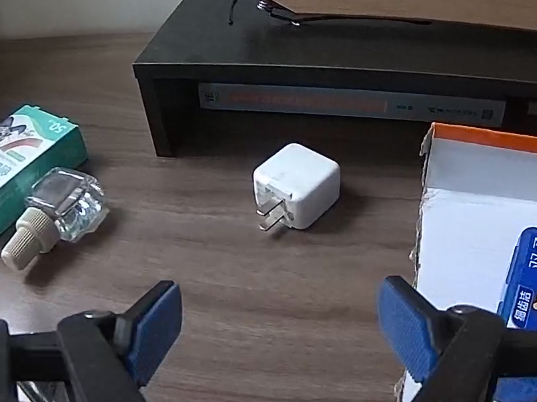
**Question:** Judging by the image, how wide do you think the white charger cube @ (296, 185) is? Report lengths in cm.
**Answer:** Probably around 5.1cm.

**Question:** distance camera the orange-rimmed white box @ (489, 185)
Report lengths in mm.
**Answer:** 296mm or so.

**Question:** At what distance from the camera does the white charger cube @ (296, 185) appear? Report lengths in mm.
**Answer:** About 283mm from the camera.

